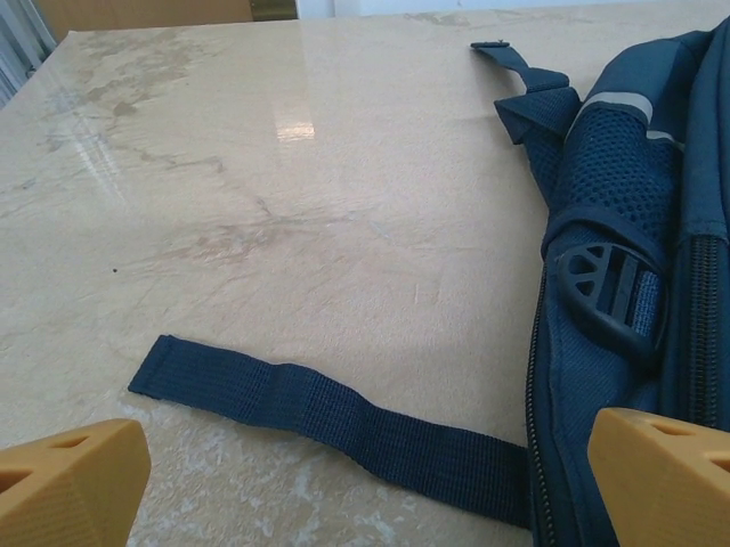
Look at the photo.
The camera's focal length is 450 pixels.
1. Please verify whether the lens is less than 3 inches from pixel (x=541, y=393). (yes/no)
no
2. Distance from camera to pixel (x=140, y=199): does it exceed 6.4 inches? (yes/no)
yes
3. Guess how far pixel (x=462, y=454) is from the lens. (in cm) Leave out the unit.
14.9
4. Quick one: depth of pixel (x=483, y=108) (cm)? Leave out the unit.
28.1
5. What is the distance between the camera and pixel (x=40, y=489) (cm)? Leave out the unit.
6.5
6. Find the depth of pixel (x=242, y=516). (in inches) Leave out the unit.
5.6
